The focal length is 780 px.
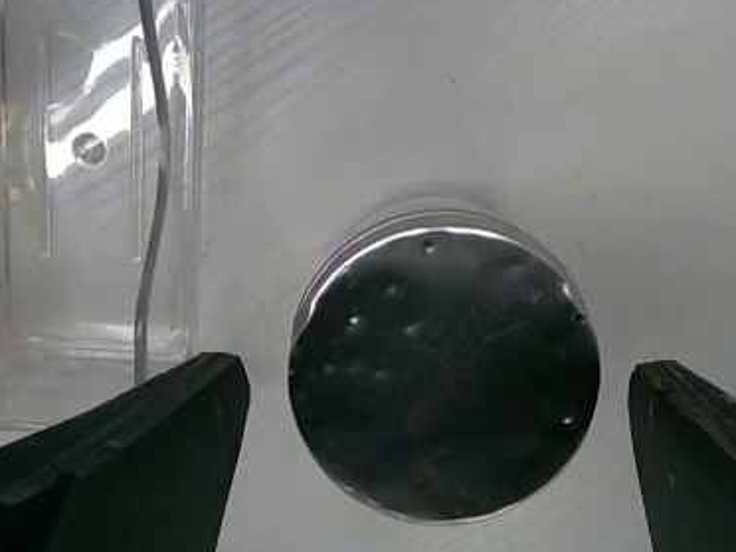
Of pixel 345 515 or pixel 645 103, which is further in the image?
pixel 345 515

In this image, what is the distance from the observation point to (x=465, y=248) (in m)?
0.133

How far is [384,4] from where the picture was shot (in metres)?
0.270

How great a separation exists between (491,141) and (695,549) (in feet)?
0.627

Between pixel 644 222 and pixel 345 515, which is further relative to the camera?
pixel 345 515

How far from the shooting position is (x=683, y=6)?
264 millimetres

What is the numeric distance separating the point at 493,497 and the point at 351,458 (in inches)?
1.07

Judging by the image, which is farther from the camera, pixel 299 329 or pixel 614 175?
pixel 614 175

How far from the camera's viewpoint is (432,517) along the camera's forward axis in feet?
0.465

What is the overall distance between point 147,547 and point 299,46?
0.201 metres

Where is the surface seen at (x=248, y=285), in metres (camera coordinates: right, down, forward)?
(-0.042, 0.004, 0.287)

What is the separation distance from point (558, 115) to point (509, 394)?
0.534ft

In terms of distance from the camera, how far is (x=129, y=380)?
11.61 inches

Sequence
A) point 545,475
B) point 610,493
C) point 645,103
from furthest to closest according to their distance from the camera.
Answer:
point 610,493 → point 645,103 → point 545,475

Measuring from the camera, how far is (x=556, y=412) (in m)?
0.137

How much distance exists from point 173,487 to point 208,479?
15mm

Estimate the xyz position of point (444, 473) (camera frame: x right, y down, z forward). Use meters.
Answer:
(0.014, 0.036, 0.139)

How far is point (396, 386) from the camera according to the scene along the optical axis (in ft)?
0.450

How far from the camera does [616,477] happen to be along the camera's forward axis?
291mm

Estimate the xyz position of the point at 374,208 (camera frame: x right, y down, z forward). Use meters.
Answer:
(0.003, -0.024, 0.281)

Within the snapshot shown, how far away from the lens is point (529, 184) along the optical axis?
27.6cm

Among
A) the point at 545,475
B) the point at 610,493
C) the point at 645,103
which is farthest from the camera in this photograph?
the point at 610,493

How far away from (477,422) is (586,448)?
6.70 inches
